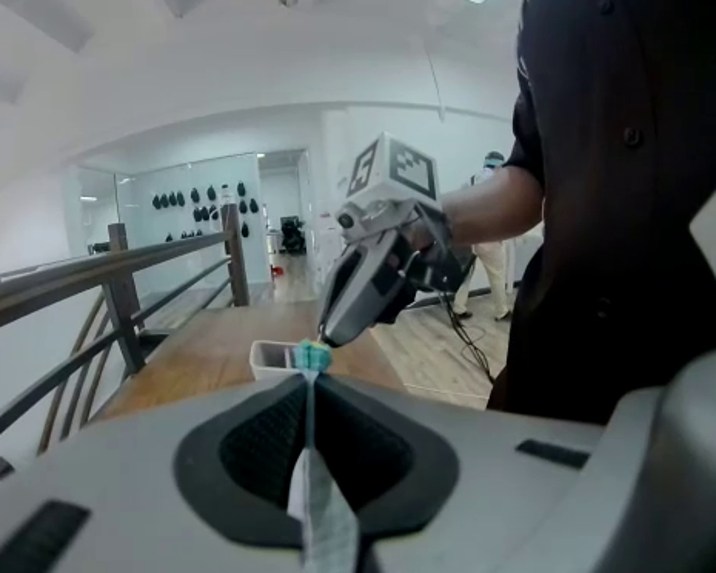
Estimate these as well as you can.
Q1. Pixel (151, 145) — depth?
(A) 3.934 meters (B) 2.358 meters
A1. B

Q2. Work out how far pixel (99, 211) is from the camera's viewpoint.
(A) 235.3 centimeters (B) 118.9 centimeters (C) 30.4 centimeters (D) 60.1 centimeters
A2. A

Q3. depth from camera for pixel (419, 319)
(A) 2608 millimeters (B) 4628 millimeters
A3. A

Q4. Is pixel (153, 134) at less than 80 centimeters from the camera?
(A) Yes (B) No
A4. B

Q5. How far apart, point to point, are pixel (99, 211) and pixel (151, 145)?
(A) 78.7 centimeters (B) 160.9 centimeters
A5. B

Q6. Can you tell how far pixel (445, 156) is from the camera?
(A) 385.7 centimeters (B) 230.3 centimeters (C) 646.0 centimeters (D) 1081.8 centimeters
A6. B

